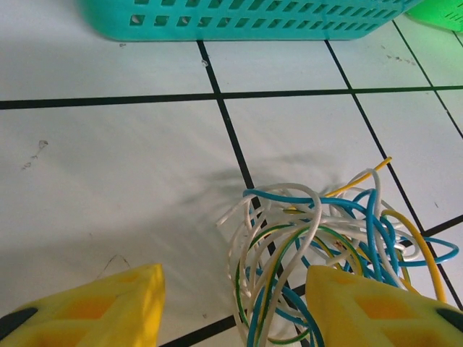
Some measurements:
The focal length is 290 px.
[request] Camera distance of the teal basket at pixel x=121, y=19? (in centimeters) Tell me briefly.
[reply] About 11.7 cm from the camera.
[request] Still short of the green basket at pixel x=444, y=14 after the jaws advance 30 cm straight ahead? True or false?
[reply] false
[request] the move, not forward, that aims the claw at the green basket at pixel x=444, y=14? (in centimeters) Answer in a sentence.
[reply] You'd go 19.2 cm to the right and 8.9 cm up.
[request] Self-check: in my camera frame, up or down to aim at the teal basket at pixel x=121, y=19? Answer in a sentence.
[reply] Go up.
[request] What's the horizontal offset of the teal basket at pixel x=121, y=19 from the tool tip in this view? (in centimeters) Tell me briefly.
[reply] Roughly 4.7 cm to the left.
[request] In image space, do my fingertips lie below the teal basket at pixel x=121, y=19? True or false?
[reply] True.
